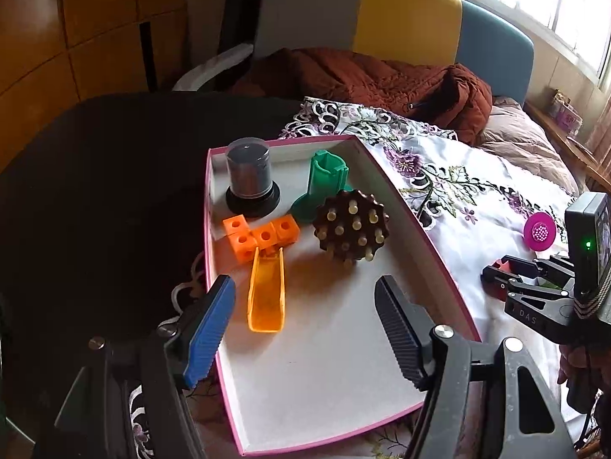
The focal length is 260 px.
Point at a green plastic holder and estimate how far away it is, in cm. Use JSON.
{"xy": [327, 175], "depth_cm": 22.7}
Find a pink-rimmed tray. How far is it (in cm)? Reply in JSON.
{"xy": [323, 380], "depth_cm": 15.7}
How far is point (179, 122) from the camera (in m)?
0.390
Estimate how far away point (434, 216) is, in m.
0.277
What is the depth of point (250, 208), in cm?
25.0
